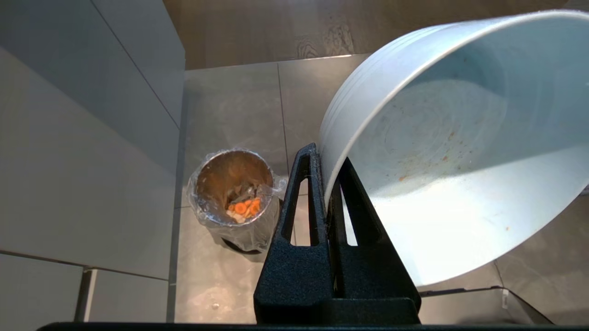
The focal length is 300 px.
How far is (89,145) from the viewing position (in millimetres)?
532

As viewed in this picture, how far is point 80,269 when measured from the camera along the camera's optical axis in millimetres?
480

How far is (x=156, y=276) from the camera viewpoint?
737 millimetres

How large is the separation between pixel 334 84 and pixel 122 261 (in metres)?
0.95

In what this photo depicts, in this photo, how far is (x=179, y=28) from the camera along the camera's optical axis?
4.315ft

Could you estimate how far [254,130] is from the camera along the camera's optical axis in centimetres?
111.1

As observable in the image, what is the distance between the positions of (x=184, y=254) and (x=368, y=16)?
49.66 inches

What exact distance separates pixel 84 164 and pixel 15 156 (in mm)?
130

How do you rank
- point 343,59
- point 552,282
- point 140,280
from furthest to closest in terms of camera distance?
point 343,59 → point 552,282 → point 140,280

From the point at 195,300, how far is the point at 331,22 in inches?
48.71

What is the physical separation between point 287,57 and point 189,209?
73.6 centimetres

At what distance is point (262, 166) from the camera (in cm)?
75.2

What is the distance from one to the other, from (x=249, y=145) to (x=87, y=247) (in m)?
0.66

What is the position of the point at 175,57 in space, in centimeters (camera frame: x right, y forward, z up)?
(-40.6, 100.9, 38.4)

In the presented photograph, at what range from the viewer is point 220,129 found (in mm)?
1110

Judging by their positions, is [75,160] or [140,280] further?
[140,280]

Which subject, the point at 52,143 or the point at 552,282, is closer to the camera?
the point at 52,143

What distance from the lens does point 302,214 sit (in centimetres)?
98.6

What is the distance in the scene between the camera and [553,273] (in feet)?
2.97

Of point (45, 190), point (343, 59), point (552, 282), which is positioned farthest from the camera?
point (343, 59)

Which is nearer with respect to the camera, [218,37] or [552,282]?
[552,282]

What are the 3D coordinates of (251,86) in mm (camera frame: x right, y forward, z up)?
(-176, 1193, 336)

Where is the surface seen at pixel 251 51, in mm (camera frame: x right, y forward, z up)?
(-184, 1267, 506)
